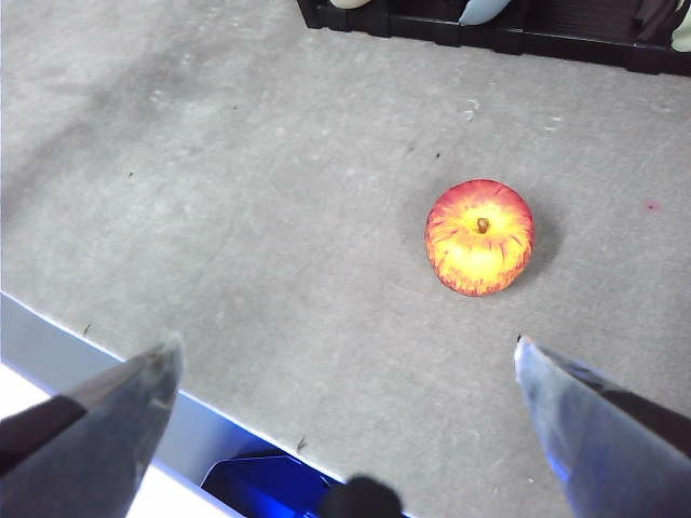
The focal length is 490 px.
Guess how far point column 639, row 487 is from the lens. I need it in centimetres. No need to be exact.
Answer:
It's about 9 cm away.
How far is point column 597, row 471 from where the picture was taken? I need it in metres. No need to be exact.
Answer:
That's 0.10 m.
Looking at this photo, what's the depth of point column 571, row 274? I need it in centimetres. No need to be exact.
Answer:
Close to 34 cm.
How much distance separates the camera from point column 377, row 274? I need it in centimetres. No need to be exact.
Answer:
37 cm from the camera.
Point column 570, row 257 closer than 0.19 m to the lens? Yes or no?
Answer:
No.
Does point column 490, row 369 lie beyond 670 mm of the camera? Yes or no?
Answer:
No.
